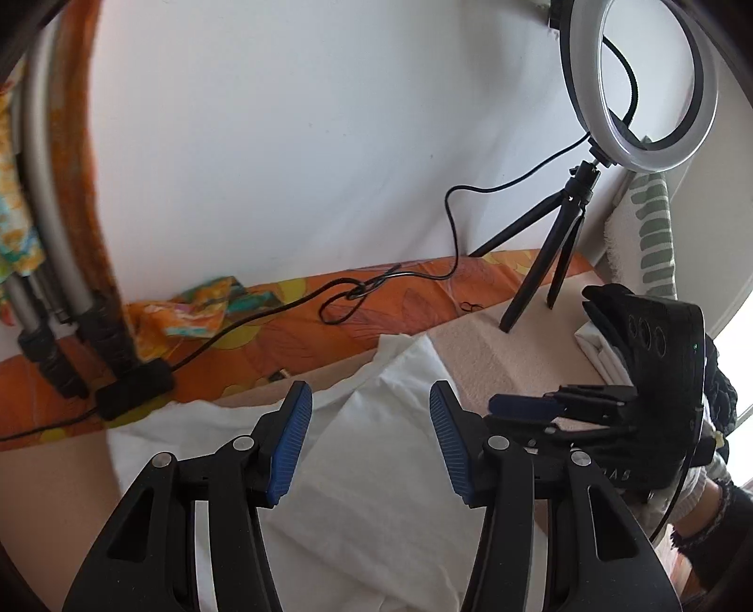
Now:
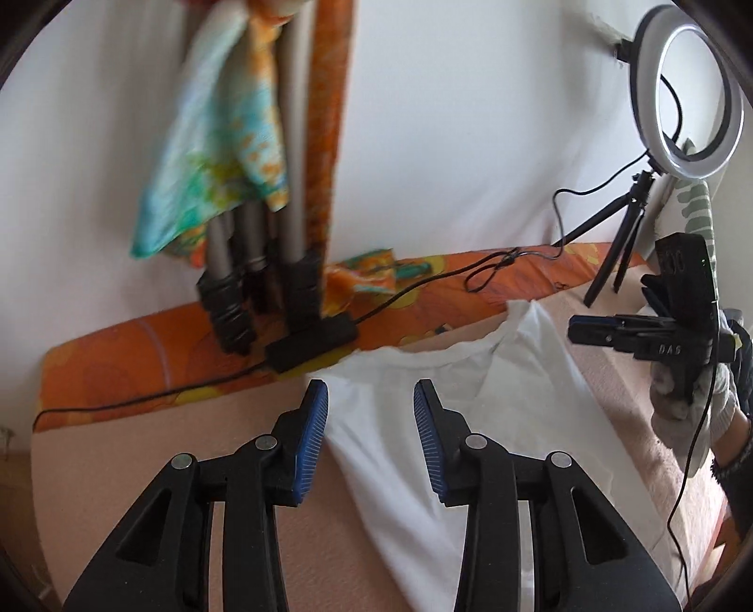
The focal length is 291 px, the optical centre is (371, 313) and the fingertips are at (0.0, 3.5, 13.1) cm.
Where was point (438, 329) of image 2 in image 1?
[273, 376]
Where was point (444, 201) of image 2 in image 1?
[296, 214]
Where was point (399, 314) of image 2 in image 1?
[230, 357]
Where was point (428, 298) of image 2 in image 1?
[271, 334]
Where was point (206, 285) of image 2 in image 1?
[23, 339]
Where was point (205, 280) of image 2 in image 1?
[23, 334]
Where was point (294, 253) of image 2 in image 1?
[79, 305]
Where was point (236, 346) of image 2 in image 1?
[71, 391]
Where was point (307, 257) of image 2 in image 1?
[93, 307]
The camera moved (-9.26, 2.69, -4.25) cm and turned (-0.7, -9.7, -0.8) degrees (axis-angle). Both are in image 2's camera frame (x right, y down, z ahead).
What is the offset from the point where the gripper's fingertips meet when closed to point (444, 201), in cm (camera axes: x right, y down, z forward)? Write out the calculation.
Match in image 1: (296, 214)
Lens distortion: too large to triangulate
Estimated depth: about 25.2 cm
Right of the camera: about 6.8 cm
Down from the camera: about -10.5 cm
Offset = (right, down, depth) - fingertips = (6.8, -10.5, 25.2) - (0.0, 3.5, 13.1) = (6.8, -14.0, 12.1) cm
Between the fingers? no
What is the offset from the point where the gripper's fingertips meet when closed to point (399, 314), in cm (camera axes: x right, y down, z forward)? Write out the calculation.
Match in image 1: (230, 357)
Lens distortion: too large to triangulate
Estimated depth: about 24.6 cm
Right of the camera = (x - centre x) * depth / focal length = (399 - 371) * 24.6 / 291 = 2.4 cm
Down from the camera = (y - centre y) * depth / focal length = (314 - 313) * 24.6 / 291 = 0.1 cm
Offset = (right, down, depth) - fingertips = (2.4, 0.1, 24.6) - (0.0, 3.5, 13.1) = (2.4, -3.4, 11.5) cm
Between the fingers? no
